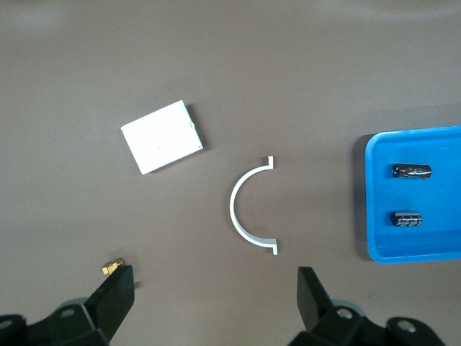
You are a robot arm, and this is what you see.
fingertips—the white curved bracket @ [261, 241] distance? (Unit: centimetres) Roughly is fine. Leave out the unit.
42
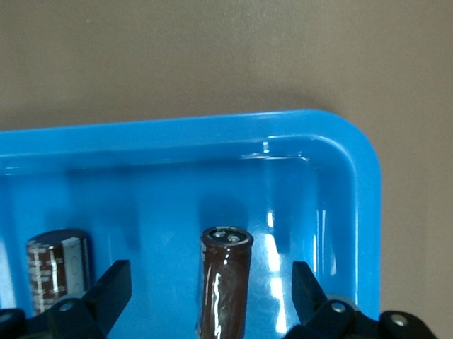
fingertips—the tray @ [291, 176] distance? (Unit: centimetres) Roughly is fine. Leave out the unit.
8
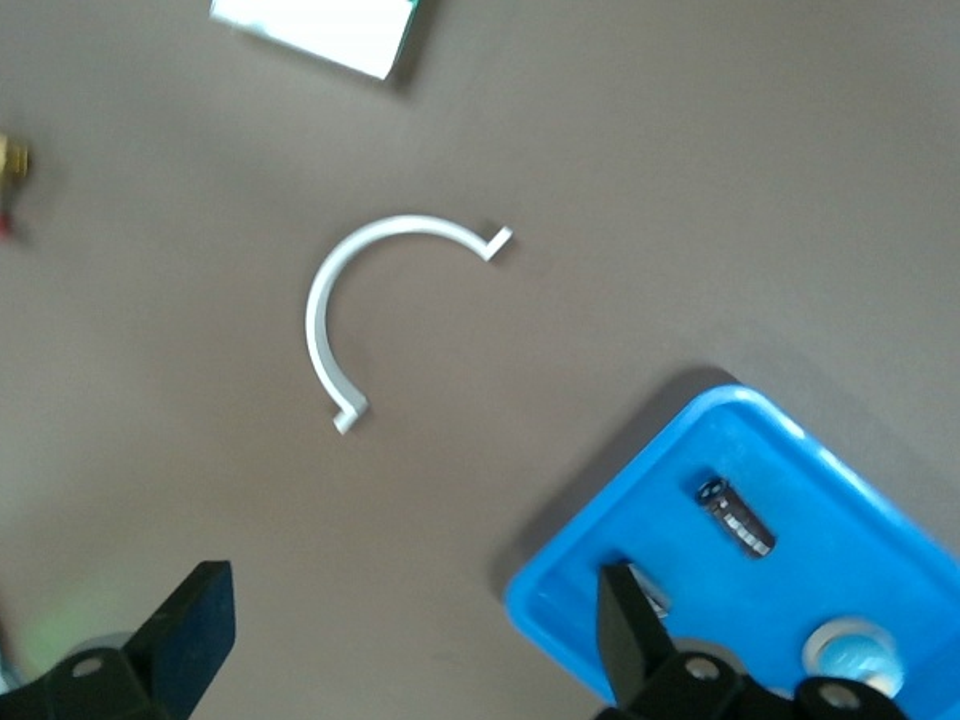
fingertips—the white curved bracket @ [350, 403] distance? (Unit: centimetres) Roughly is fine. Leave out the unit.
33
